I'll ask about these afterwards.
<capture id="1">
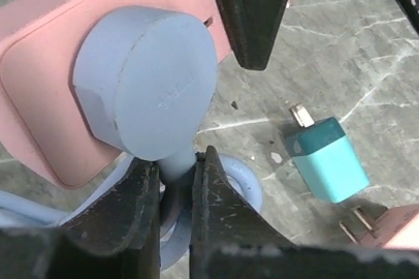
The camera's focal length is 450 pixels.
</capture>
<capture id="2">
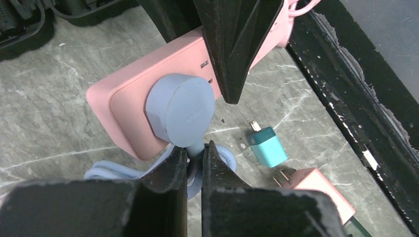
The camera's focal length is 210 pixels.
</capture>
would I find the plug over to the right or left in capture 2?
right
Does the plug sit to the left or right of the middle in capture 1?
right
